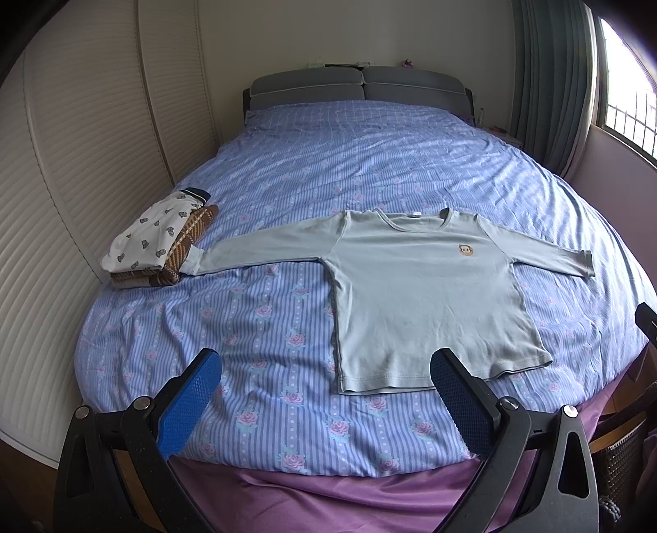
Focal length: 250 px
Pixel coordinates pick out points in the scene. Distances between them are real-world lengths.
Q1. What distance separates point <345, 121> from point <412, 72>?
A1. I'd say 99.2 centimetres.

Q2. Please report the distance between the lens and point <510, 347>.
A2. Roughly 29.4 centimetres.

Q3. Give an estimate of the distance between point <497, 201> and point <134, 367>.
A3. Straight line: 90.1 centimetres.

